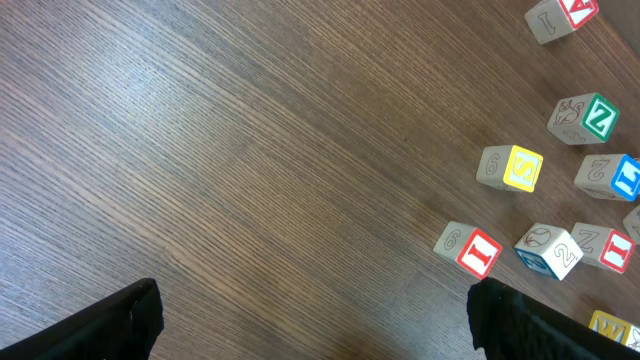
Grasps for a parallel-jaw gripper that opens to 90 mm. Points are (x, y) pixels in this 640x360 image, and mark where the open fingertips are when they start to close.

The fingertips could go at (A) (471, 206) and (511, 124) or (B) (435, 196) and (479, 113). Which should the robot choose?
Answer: A

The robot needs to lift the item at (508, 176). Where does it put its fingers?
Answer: [[502, 131], [505, 204]]

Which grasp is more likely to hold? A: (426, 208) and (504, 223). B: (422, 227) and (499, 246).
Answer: B

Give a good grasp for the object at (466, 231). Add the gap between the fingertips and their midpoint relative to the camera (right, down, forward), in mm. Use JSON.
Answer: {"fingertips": [[435, 264], [478, 225]], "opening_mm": 48, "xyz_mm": [109, 51, 258]}

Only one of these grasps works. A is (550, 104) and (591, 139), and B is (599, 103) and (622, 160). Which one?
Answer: A

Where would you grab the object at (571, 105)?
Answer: [[551, 158], [592, 87]]

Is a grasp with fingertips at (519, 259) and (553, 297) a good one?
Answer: No

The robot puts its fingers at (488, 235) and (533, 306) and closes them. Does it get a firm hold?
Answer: No

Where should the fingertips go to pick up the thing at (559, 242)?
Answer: [[516, 211], [557, 284]]

